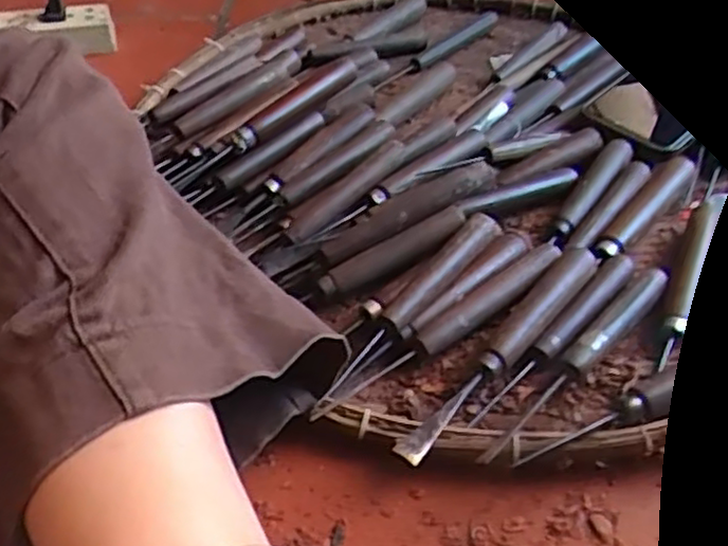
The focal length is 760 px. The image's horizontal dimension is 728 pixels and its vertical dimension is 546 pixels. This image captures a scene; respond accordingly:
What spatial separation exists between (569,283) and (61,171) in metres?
0.28

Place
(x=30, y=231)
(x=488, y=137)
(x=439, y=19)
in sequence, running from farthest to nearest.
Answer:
(x=439, y=19) > (x=488, y=137) > (x=30, y=231)

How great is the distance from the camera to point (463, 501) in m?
0.38

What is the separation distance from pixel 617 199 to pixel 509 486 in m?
0.23

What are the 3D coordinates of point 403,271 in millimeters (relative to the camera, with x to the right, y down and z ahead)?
(25, -1, 471)

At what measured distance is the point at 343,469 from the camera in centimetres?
38.9

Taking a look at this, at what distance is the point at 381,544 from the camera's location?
14.21 inches

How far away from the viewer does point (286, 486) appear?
0.39 m

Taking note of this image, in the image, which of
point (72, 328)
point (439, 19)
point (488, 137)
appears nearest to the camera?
point (72, 328)

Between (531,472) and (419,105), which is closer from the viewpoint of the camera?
(531,472)

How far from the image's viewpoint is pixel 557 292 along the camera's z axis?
440 millimetres

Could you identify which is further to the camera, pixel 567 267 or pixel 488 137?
pixel 488 137

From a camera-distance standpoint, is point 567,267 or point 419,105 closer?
point 567,267

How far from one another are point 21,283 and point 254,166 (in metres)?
0.25

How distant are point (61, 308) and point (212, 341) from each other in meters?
0.07

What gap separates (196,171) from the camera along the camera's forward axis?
1.762ft

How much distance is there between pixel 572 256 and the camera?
46.4 centimetres

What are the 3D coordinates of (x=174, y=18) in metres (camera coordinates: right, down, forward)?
(-0.201, -0.269, 0.803)

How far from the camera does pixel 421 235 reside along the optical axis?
18.83 inches

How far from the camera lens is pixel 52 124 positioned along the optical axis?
365 mm

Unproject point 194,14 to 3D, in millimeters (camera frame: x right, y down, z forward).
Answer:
(-175, -266, 781)

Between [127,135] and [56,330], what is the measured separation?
0.14 m

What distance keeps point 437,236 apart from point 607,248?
11.0cm
